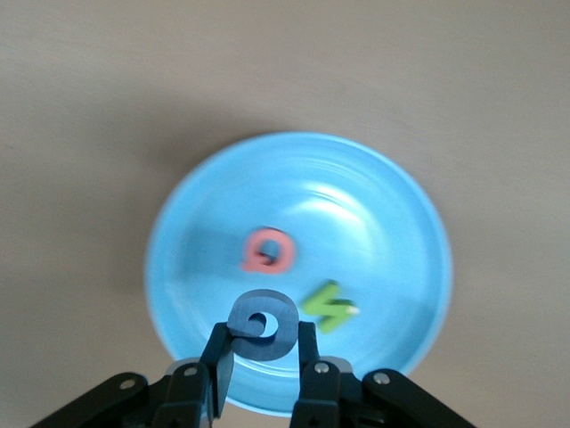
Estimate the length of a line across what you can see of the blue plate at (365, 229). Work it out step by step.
Actual size ≈ 19.4 cm
Edges: (151, 236), (451, 266)
Size in the image = √((451 − 151)² + (266 − 236)²) = 301 px
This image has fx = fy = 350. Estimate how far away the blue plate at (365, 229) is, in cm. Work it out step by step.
Distance from the camera = focal length × actual size / size in the image = 350 × 19.4 / 301 = 22.6 cm
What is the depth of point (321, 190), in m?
0.23
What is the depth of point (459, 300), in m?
0.26
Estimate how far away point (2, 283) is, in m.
0.25
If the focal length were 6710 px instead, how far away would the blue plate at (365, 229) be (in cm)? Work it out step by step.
Distance from the camera = focal length × actual size / size in the image = 6710 × 19.4 / 301 = 432.5 cm
